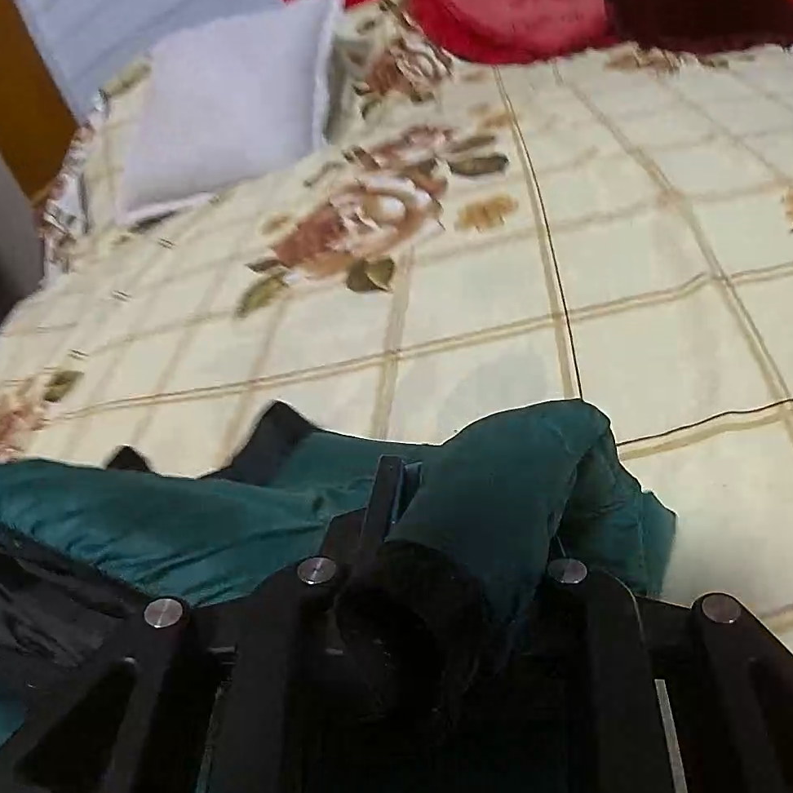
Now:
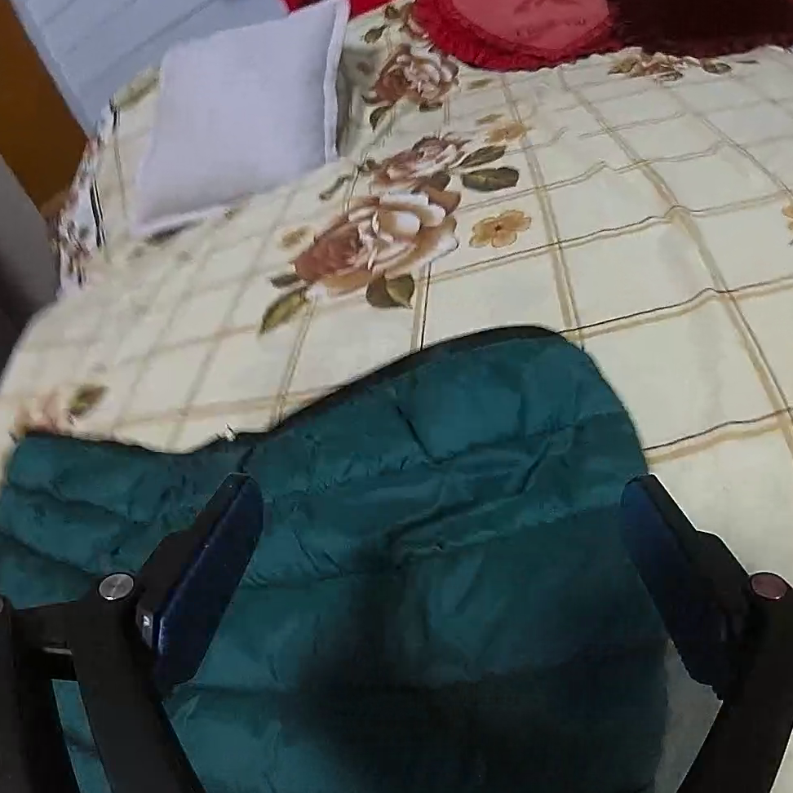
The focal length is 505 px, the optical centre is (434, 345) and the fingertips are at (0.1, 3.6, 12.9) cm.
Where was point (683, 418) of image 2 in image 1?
[677, 407]
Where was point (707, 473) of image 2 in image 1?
[703, 467]
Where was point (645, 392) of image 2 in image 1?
[637, 379]
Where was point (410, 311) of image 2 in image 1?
[390, 294]
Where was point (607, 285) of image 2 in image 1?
[597, 270]
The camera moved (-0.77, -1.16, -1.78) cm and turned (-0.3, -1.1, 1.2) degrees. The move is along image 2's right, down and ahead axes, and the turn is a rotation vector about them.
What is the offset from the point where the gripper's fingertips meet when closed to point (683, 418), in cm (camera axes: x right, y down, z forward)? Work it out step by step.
Same point in image 1: (677, 407)
Lens distortion: too large to triangulate
Estimated depth ≈ 23.6 cm
Right of the camera ≈ 12.9 cm
Down from the camera ≈ 3.8 cm
Offset = (right, down, depth) − fingertips = (12.9, 3.8, 23.6) − (0.1, 3.6, 12.9) = (12.8, 0.2, 10.7) cm
If I closed now, would that point be between the fingertips? no
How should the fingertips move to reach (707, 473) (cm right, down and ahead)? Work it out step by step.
Same point in image 1: (703, 467)
Lens distortion: too large to triangulate
Estimated depth ≈ 21.1 cm
Right of the camera ≈ 13.1 cm
Down from the camera ≈ 6.2 cm
Offset = (right, down, depth) − fingertips = (13.1, 6.2, 21.1) − (0.1, 3.6, 12.9) = (13.0, 2.6, 8.2) cm
If I closed now, would that point be between the fingertips? no
